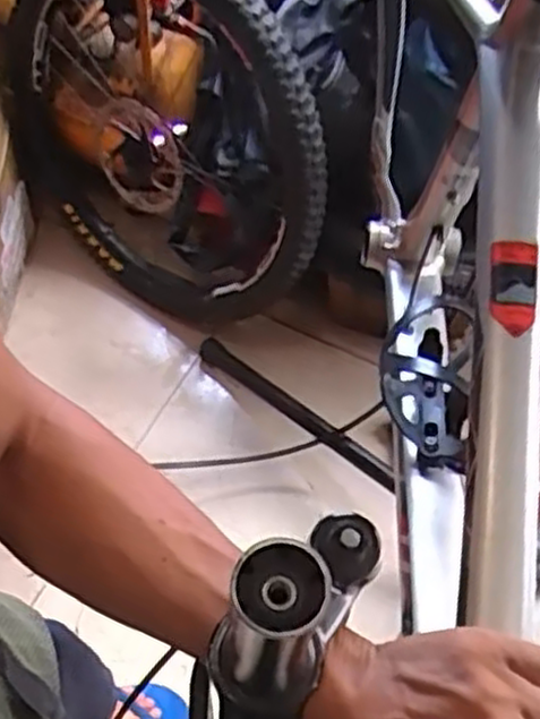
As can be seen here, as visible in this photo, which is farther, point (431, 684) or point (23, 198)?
point (23, 198)

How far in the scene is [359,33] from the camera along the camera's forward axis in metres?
1.357

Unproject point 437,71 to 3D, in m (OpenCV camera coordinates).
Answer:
(0.276, -0.465, 1.473)

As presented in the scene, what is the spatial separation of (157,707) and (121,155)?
0.959 m

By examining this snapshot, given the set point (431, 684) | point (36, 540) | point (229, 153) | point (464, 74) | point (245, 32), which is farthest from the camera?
point (229, 153)

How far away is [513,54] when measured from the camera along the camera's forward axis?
0.514 metres

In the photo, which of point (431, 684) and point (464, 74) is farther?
point (464, 74)

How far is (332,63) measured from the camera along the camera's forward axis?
137.8cm

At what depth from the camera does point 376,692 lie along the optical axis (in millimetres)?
394

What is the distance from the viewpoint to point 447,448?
63.0cm

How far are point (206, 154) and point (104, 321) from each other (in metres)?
0.448

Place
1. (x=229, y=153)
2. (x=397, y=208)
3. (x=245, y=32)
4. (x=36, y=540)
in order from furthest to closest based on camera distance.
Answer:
(x=229, y=153) > (x=245, y=32) > (x=397, y=208) > (x=36, y=540)

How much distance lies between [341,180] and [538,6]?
1006mm

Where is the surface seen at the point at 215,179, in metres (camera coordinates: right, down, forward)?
(-0.097, -0.309, 1.534)

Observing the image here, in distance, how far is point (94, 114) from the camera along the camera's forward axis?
5.375 ft

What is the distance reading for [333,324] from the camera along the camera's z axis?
5.797 ft

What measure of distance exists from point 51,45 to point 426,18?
0.662 m

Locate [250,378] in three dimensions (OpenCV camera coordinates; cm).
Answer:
(-3.8, 4.3, 164.3)

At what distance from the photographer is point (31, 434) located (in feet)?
1.374

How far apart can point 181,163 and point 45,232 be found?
0.446 m

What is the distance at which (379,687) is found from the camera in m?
0.395

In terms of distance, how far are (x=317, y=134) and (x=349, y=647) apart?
3.346 ft
